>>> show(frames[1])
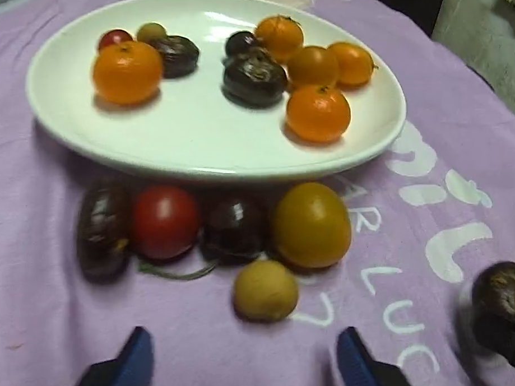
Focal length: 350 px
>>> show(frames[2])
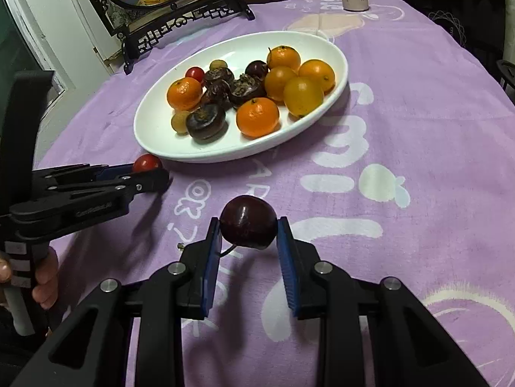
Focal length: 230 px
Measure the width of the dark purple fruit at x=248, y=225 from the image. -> Around 3.0 centimetres.
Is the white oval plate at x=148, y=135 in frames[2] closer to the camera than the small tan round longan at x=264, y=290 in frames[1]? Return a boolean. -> False
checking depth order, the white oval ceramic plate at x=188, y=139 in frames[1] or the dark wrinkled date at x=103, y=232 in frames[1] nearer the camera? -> The dark wrinkled date.
